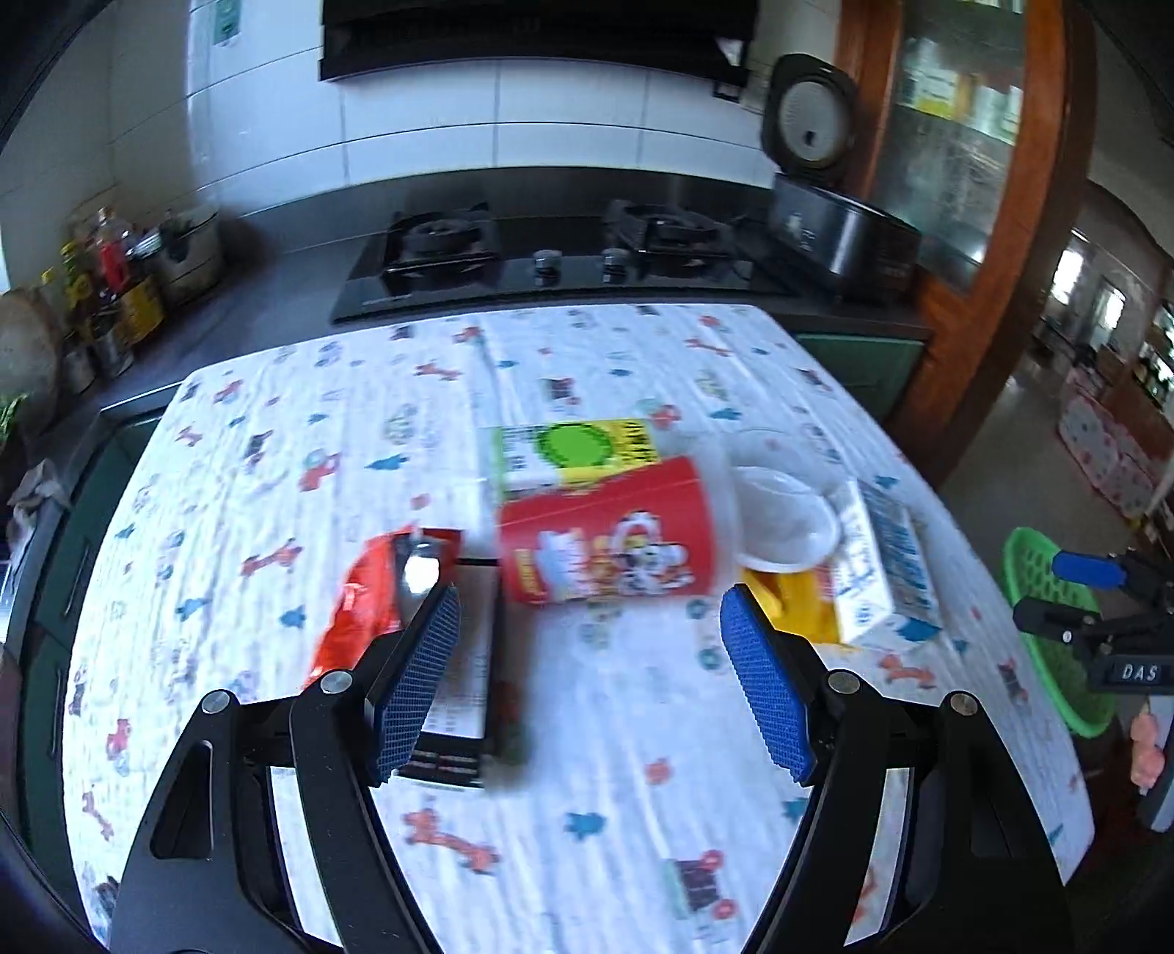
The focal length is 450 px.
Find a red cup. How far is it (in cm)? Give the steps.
Pixel: (633, 534)
Endpoints: (499, 544), (712, 523)
Size in pixels = sqrt((712 - 499)^2 + (544 - 523)^2) = 214 px
Actual size ≈ 10.3 cm
Distance from the camera = focal length * actual size / size in pixels = 450 * 10.3 / 214 = 21.7 cm
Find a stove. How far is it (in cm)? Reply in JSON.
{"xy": [458, 260], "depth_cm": 64.0}
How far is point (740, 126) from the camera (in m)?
0.820
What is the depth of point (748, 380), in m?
0.437
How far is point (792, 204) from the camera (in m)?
0.696
